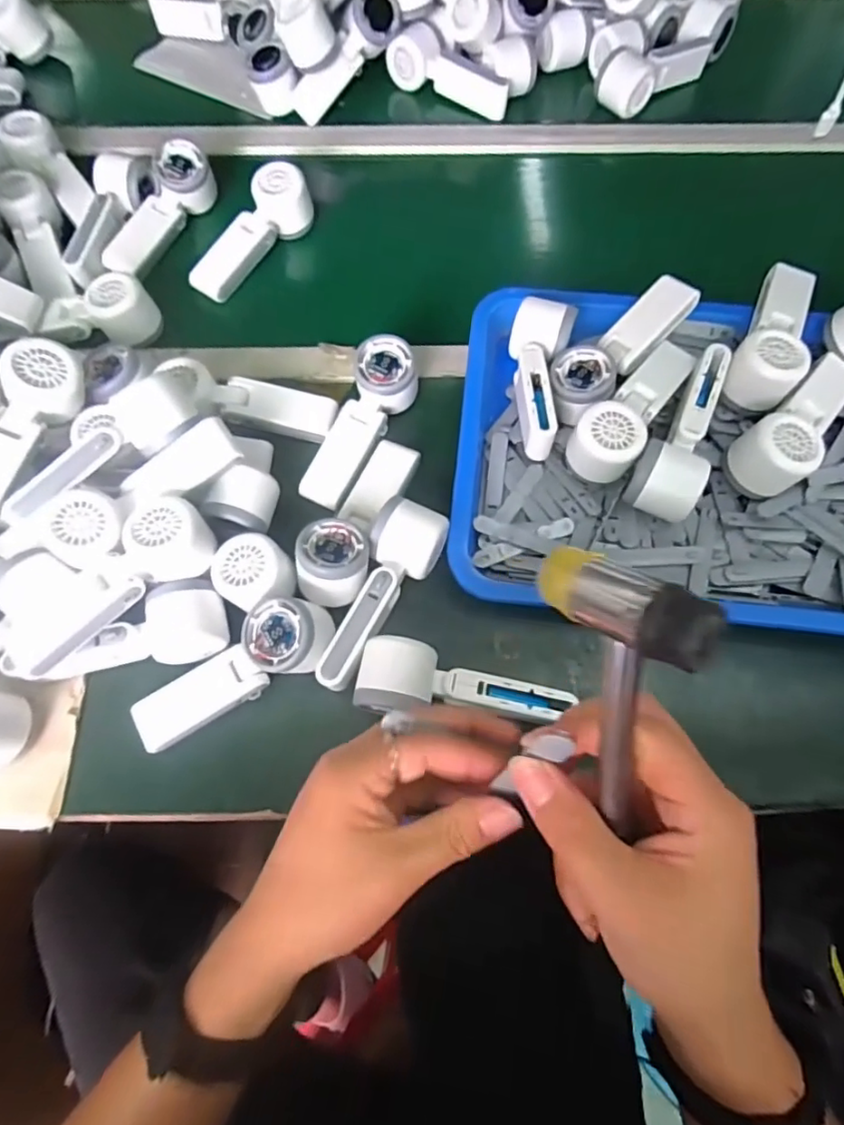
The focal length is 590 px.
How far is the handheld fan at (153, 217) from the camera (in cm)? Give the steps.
Edge pixels: (201, 150), (130, 276)
True size ~ 15.9 cm
Apparent size = sqrt((201 - 130)**2 + (276 - 150)**2) = 145 px
Depth = focal length * true size / apparent size = 590 * 15.9 / 145 = 64.7 cm
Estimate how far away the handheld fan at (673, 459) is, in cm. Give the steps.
Edge pixels: (729, 347), (646, 513)
True size ~ 16.1 cm
Apparent size = sqrt((729 - 646)**2 + (513 - 347)**2) = 186 px
Depth = focal length * true size / apparent size = 590 * 16.1 / 186 = 51.1 cm
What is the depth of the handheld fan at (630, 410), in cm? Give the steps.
Edge pixels: (667, 341), (583, 480)
True size ~ 14.4 cm
Apparent size = sqrt((667 - 583)**2 + (480 - 341)**2) = 162 px
Depth = focal length * true size / apparent size = 590 * 14.4 / 162 = 52.4 cm
